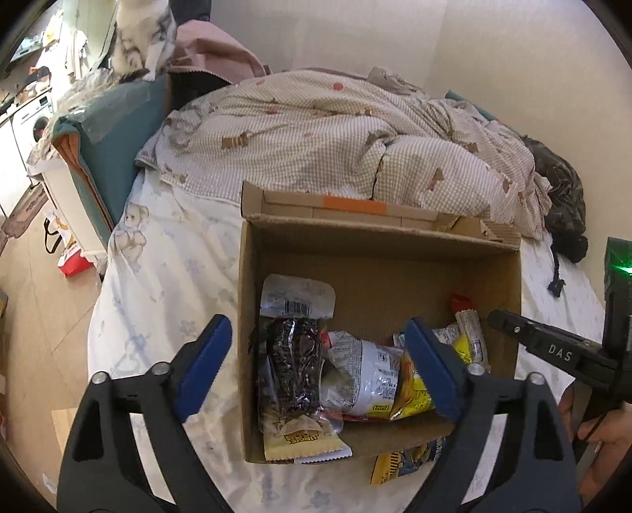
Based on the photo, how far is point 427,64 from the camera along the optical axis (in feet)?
3.88

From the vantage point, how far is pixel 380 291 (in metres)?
0.26

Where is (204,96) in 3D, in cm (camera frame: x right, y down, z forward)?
(-33.6, -46.6, 55.9)

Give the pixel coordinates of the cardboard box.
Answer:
(379, 253)

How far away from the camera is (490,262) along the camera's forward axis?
243mm

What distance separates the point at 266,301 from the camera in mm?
223

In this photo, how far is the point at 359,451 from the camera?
143mm

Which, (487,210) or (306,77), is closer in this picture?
(487,210)

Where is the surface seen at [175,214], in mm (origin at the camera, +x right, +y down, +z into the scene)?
(-243, -66, 362)

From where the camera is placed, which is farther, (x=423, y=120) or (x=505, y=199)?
(x=423, y=120)

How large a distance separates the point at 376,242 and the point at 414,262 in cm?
10.3

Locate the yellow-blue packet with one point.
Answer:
(407, 462)

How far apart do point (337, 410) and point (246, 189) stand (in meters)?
0.19

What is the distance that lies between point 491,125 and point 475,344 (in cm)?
80.7

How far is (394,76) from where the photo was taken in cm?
92.9

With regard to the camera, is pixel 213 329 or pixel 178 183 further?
pixel 178 183

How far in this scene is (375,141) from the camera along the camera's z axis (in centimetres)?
44.0

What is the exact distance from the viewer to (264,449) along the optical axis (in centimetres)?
13.6

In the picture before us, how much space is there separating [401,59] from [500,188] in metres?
1.41
